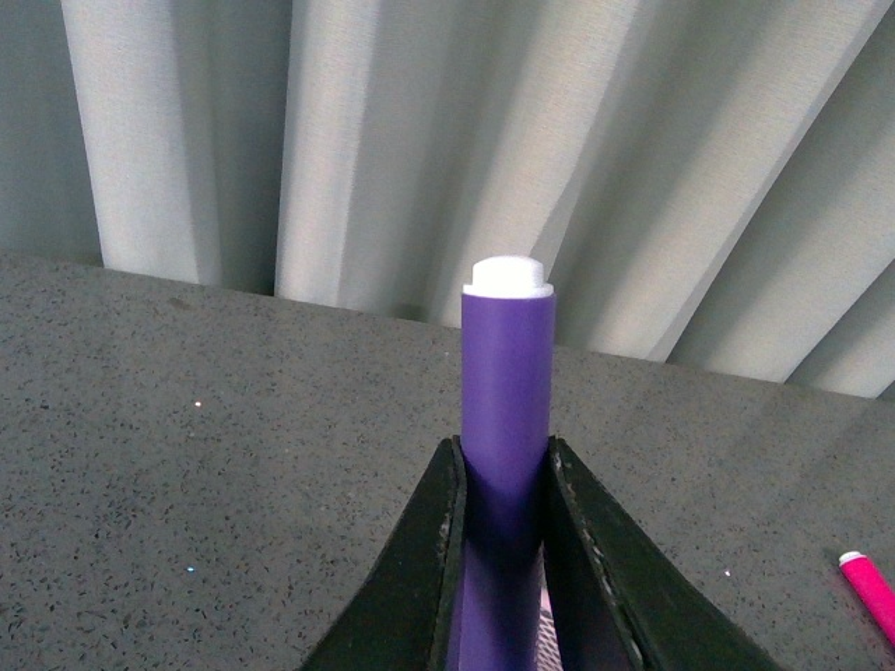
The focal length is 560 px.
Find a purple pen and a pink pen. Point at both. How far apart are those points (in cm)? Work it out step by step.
Purple pen: pixel (508, 299), depth ≈ 8.3 cm
Pink pen: pixel (859, 569), depth ≈ 32.7 cm
Gap across the image ≈ 27.3 cm
Depth gap = 32.7 - 8.3 = 24.4 cm
Distance = √(gap across the image² + depth gap²) = √(27.3² + 24.4²) = 36.6 cm
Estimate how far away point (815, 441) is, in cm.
43.9
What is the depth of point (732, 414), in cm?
43.9
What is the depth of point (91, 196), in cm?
38.4
